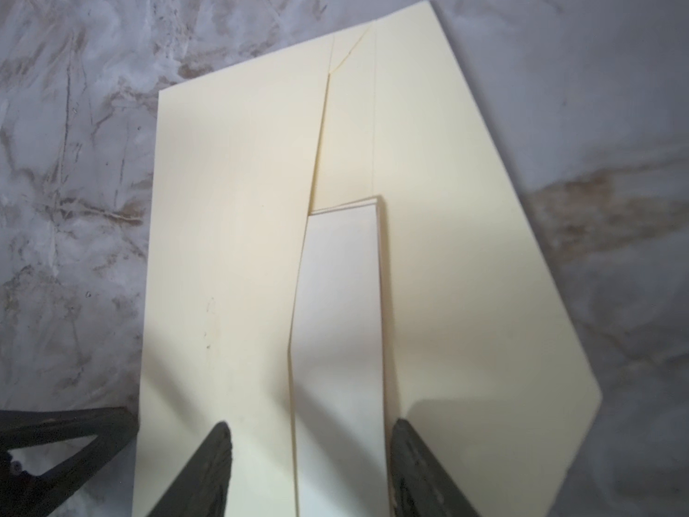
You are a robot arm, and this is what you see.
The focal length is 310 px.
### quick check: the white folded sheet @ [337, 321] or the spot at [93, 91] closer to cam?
The white folded sheet @ [337, 321]

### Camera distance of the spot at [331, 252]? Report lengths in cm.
About 11.1 cm

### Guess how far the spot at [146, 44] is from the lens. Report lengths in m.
About 0.156 m

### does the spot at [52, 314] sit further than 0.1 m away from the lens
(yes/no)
Yes

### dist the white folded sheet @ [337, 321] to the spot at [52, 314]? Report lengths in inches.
About 7.2 in

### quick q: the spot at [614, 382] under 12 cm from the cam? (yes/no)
Yes

